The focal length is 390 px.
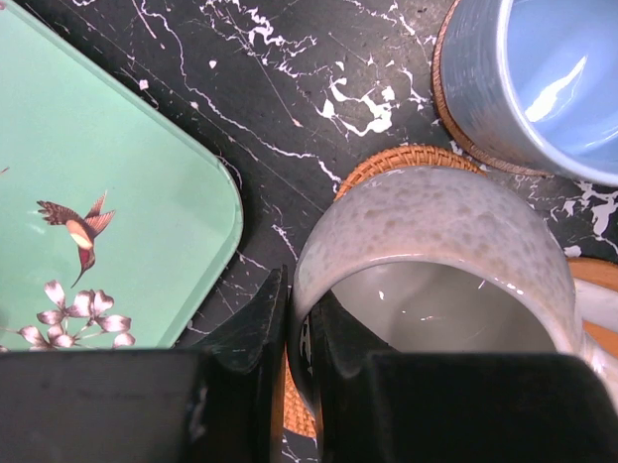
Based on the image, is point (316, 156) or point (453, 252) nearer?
point (453, 252)

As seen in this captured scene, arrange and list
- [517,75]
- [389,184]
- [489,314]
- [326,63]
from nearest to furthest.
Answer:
[389,184]
[489,314]
[517,75]
[326,63]

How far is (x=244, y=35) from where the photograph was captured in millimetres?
219

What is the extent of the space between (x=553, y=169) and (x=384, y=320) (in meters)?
0.082

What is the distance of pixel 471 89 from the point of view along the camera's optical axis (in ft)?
0.476

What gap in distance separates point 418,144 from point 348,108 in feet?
0.142

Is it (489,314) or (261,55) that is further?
(261,55)

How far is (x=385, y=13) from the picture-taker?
0.659ft

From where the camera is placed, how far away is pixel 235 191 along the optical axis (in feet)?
0.738

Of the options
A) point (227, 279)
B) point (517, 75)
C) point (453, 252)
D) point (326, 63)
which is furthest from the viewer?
point (227, 279)

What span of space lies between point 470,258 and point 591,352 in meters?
0.046

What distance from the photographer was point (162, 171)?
24.9 centimetres

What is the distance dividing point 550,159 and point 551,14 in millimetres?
97

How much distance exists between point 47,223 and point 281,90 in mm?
199

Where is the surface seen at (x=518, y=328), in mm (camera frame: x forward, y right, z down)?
(135, 72, 34)

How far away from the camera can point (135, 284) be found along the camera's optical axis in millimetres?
278

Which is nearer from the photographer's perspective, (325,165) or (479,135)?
(479,135)

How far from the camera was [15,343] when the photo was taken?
320 millimetres

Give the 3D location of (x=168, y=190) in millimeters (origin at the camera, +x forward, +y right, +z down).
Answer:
(252, -92, -27)

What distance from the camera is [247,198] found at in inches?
9.69

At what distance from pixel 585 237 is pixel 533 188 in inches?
1.55

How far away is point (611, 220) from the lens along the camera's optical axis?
20.6cm

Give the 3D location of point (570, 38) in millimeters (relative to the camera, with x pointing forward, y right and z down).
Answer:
(175, 118, -88)
